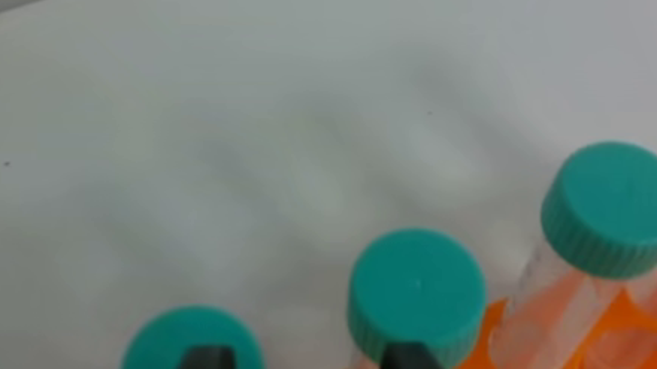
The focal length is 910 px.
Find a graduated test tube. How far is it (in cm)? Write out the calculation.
Location: (417, 287)
Edges: (353, 339), (474, 344)
Apparent size = √((474 - 353)² + (344 - 339)²) = 121 px
Physical size ≈ 1.8 cm
Depth = focal length · physical size / apparent size = 910 · 1.8 / 121 = 13.5 cm
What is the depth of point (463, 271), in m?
0.133
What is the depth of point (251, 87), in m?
0.314
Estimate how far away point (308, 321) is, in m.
0.261
